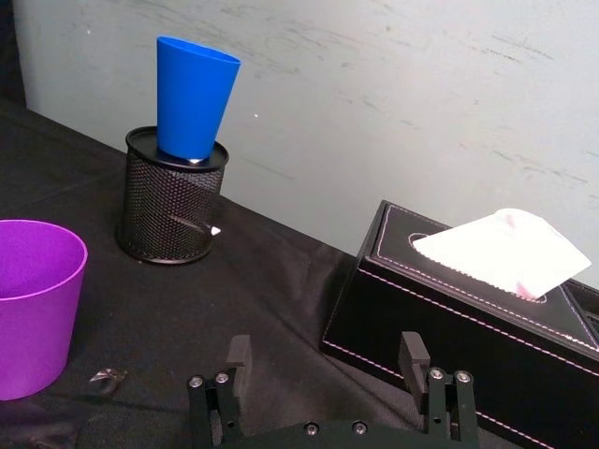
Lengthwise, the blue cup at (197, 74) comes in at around 94mm.
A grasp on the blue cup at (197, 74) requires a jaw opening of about 51mm.
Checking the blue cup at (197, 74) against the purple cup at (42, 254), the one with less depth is the purple cup.
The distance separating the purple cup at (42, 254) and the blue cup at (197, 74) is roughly 154mm.
